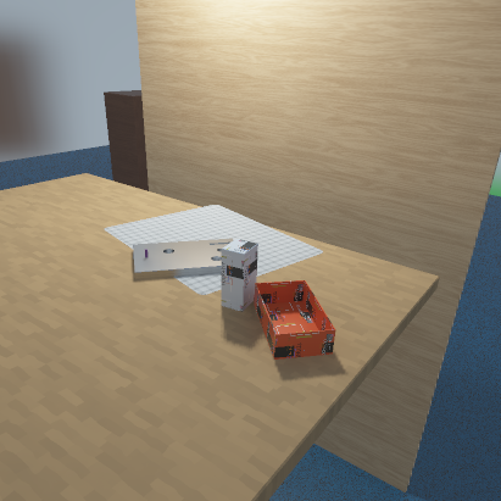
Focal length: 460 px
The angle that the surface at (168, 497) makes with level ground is 0°.
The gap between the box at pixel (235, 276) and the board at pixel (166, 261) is 3 inches.
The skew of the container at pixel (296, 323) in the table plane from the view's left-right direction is 80°.
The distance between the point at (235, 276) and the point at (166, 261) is 8 inches.
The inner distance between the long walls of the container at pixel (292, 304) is 3 inches.
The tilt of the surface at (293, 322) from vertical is 90°.
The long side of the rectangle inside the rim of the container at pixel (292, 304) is 6 inches.
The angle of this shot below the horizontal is 24°.
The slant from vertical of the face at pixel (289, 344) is 0°.
